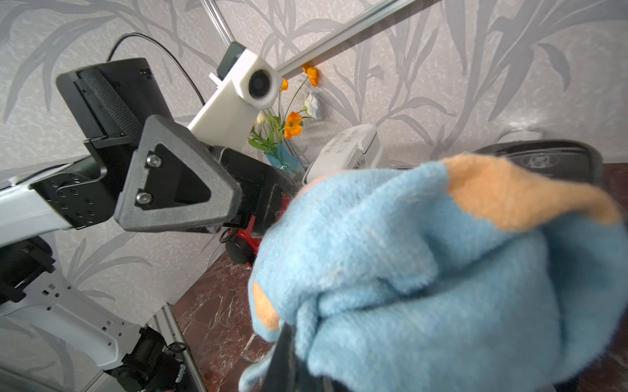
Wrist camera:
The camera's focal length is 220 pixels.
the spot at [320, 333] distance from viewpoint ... 6.4 cm
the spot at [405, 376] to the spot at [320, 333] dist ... 2.3 cm
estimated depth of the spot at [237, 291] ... 63.1 cm
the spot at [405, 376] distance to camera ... 5.4 cm
